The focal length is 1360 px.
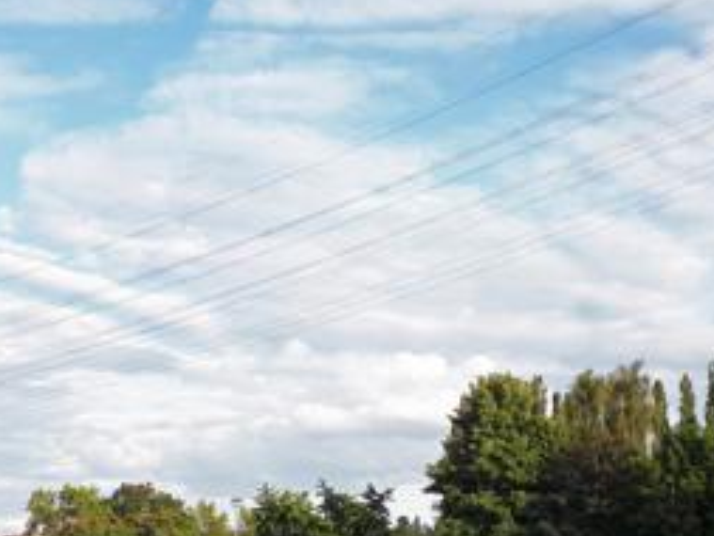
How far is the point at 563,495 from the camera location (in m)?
78.4

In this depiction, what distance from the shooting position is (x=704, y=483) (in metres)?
70.4

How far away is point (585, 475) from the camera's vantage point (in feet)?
258

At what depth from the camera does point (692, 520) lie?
6977cm
